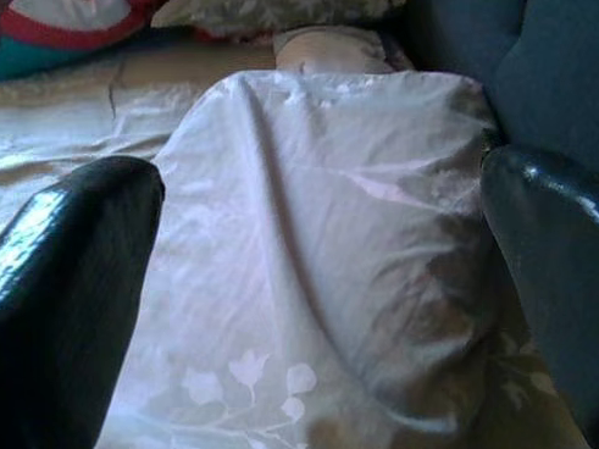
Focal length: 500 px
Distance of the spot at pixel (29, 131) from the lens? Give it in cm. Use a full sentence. The spot at pixel (29, 131) is at a depth of 80.7 cm.
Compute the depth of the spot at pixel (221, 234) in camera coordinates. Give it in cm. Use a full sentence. Relative to the camera, the spot at pixel (221, 234) sits at a depth of 41.0 cm.
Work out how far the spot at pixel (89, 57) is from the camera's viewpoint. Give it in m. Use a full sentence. Relative to the camera, the spot at pixel (89, 57) sits at a depth of 0.938 m.
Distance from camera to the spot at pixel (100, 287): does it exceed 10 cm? no
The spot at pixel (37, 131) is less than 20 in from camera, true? no
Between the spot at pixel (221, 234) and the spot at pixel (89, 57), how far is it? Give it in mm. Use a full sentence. The vector from the spot at pixel (89, 57) to the spot at pixel (221, 234) has a length of 699 mm.
